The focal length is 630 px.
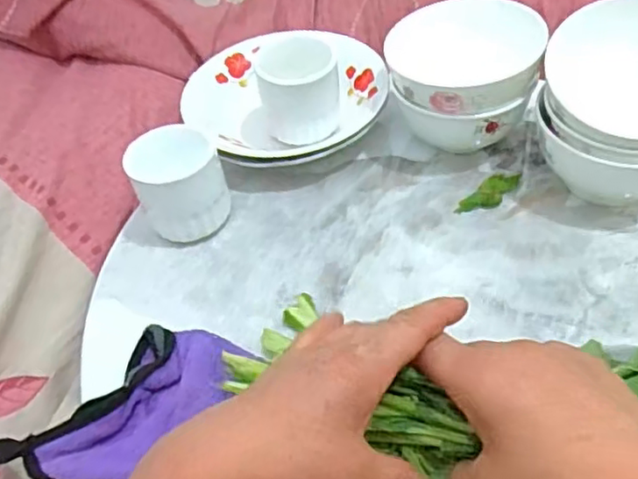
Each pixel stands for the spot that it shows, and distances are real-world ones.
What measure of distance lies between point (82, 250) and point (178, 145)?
123 mm

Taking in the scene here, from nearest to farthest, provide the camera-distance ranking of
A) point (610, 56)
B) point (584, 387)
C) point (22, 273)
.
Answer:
1. point (584, 387)
2. point (610, 56)
3. point (22, 273)

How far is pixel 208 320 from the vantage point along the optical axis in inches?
17.06

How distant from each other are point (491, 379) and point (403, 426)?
2.38 inches

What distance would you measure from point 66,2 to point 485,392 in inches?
22.06

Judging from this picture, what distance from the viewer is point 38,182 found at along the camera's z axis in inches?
20.19

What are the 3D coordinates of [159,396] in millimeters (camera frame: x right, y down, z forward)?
(-96, 94, 381)

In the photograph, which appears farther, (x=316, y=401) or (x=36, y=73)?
(x=36, y=73)

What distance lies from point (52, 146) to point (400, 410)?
1.289 feet

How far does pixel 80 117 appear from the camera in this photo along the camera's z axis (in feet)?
1.843

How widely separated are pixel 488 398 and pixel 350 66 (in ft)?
1.264

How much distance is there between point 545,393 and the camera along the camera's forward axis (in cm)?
25.0

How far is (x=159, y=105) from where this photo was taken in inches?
22.02

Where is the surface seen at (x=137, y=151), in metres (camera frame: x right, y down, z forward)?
(-0.129, -0.062, 0.450)

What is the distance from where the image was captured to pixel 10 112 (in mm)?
578

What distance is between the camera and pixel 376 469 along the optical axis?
0.271m

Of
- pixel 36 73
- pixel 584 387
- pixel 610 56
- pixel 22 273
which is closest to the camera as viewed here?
pixel 584 387

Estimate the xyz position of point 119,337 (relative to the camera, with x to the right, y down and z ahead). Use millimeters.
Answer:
(-134, 66, 428)

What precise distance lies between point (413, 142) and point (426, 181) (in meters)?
0.046

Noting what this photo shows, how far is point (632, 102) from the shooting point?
41.2 centimetres

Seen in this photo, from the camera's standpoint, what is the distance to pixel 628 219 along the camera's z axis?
0.452 metres

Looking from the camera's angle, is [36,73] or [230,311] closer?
[230,311]

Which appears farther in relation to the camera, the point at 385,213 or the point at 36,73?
the point at 36,73
